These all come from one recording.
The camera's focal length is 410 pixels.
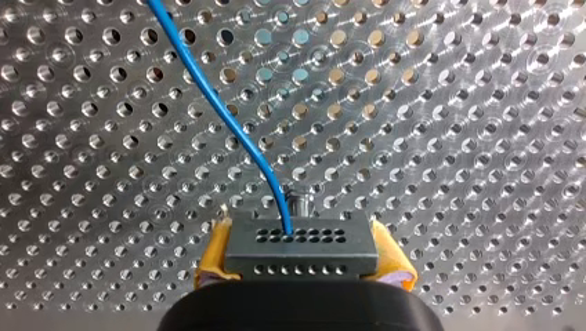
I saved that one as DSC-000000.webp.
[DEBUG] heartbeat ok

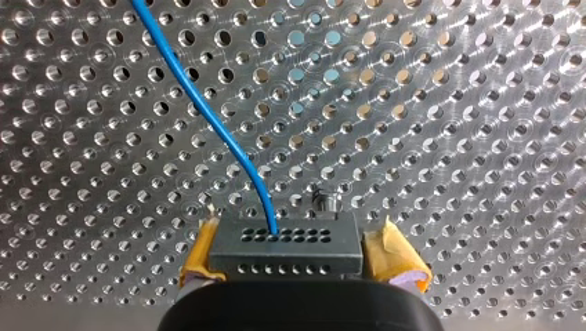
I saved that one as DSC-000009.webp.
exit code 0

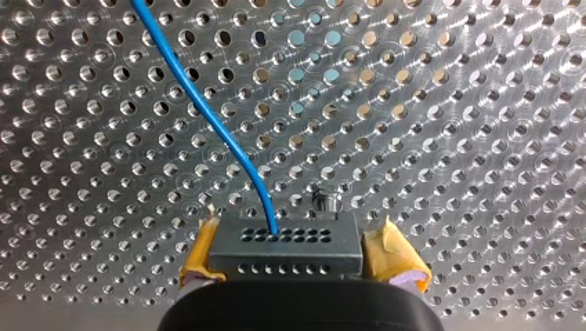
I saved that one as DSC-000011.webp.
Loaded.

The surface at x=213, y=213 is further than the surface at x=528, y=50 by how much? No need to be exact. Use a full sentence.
Relative to the camera, the surface at x=213, y=213 is deeper than the surface at x=528, y=50 by 0.06 m.

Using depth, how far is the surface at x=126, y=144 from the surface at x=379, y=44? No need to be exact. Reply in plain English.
Straight-line distance, the surface at x=126, y=144 to the surface at x=379, y=44: 0.16 m.

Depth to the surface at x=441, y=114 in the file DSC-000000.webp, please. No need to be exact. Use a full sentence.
The surface at x=441, y=114 in the file DSC-000000.webp appears at a camera distance of 0.24 m.

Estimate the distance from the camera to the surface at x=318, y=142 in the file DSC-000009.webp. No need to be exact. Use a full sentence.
The surface at x=318, y=142 in the file DSC-000009.webp has a depth from the camera of 0.25 m.

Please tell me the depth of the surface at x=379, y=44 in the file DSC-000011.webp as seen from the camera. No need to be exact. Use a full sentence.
The distance between the lens and the surface at x=379, y=44 in the file DSC-000011.webp is 0.23 m.

